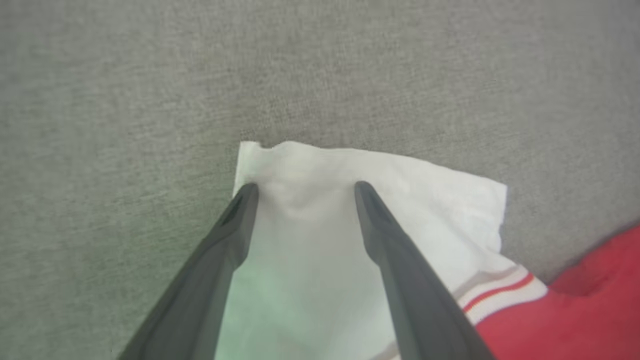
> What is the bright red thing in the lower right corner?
A piece of red fabric.
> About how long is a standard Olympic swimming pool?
An Olympic swimming pool is 50 metres long.
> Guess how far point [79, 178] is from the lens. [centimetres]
10.5 cm from the camera.
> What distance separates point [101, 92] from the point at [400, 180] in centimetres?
Roughly 14.8 cm.
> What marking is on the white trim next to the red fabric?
A red stripe.
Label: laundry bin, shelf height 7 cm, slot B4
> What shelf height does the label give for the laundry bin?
The label gives a shelf height of 7 cm.
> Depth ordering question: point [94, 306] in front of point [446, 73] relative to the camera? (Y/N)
Y
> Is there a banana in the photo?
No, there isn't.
